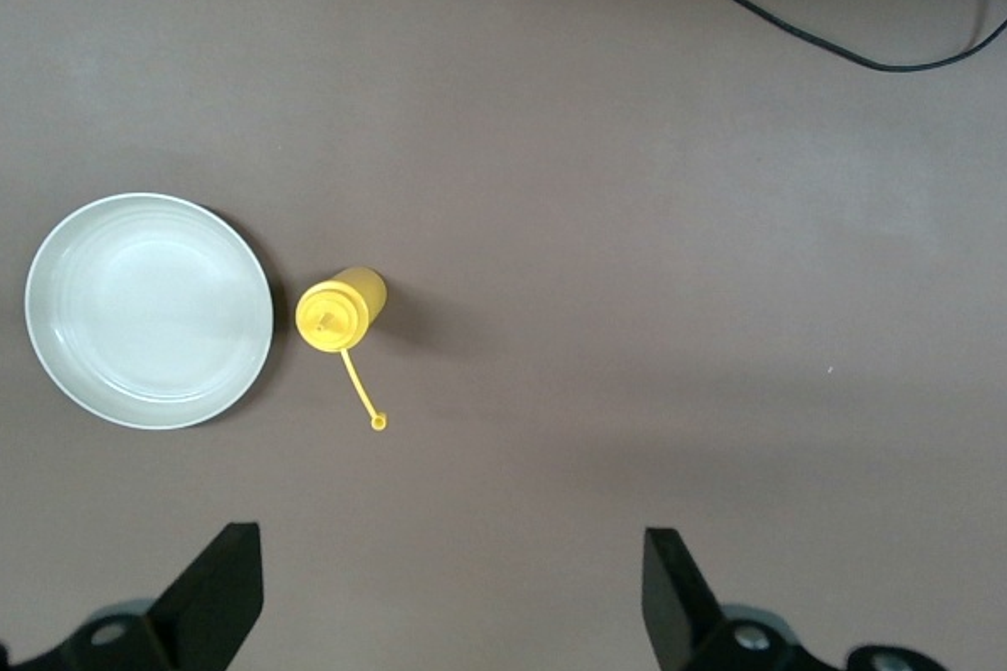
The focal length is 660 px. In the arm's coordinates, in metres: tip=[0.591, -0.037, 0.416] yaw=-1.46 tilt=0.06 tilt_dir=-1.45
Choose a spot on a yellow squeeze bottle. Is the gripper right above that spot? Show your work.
Yellow squeeze bottle: at (337, 308)
Spot straight below the gripper: (455, 317)
Offset right in the image ≈ -0.075 m
Offset up in the image ≈ 0.029 m
Image right, in the arm's axes = (cos(yaw), sin(yaw)) = (cos(-1.46), sin(-1.46)) = (0.111, -0.994)
Image up, in the arm's axes = (-sin(yaw), cos(yaw)) = (0.994, 0.111)
Move = offset right * image right + offset up * image up = -0.075 * (0.111, -0.994) + 0.029 * (0.994, 0.111) = (0.021, 0.078) m
Target = tip + move = (0.591, -0.037) + (0.021, 0.078) = (0.612, 0.041) m
Distance to move = sqrt(0.021^2 + 0.078^2) = 0.081 m
Lined up (within 0.02 m)? 0.081 >= 0.02, so no
